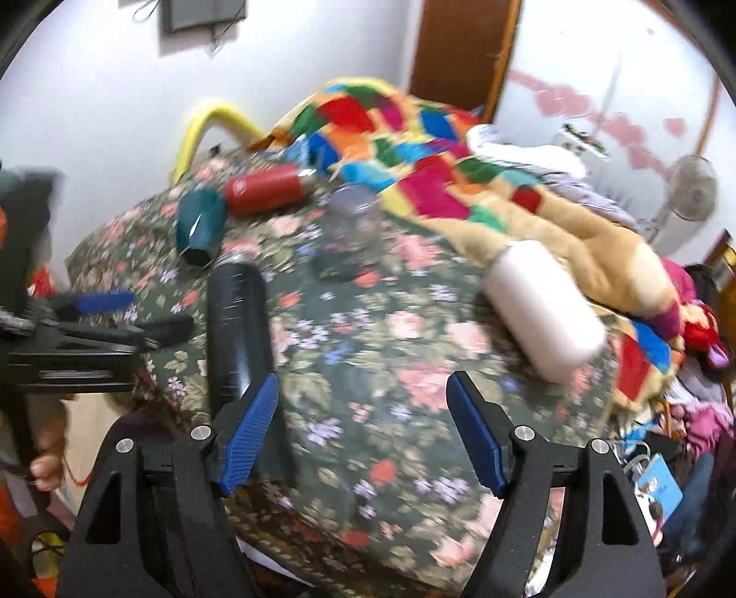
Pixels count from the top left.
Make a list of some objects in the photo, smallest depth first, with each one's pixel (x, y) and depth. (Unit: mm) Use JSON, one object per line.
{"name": "white bottle", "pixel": [553, 323], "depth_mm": 215}
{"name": "clear plastic jar", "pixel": [350, 243], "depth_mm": 290}
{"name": "teal cup", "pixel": [202, 215], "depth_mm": 297}
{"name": "red bottle", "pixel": [279, 186], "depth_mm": 357}
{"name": "white cloth", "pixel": [540, 160], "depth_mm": 683}
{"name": "colorful patchwork blanket", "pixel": [413, 152], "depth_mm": 730}
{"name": "yellow tube", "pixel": [244, 130], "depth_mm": 1227}

